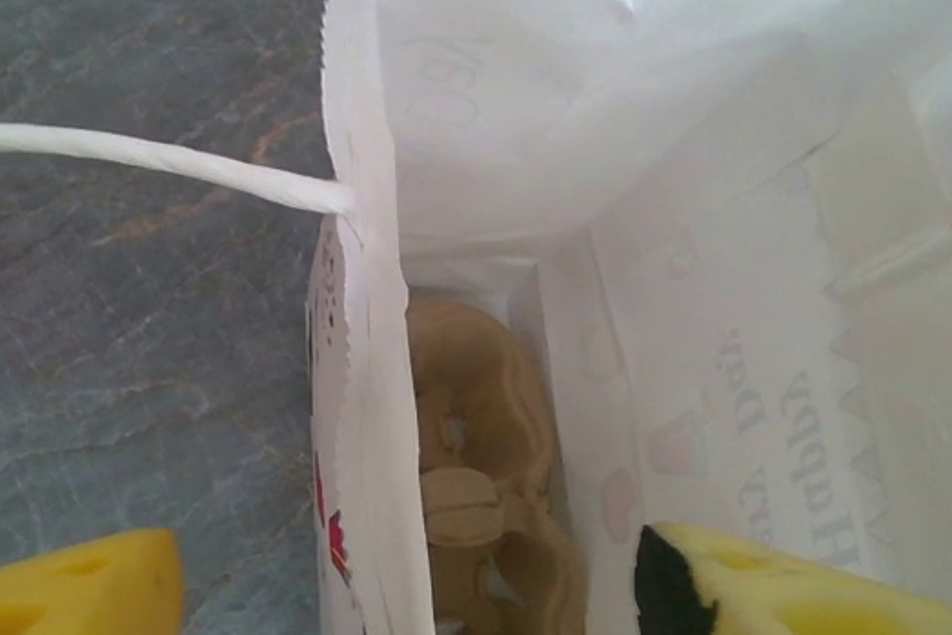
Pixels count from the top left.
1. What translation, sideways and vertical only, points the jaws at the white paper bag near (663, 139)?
79 mm right / 20 mm up
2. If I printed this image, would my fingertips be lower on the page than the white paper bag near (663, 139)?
yes
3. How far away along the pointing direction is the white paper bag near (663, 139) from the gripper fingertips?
~149 mm
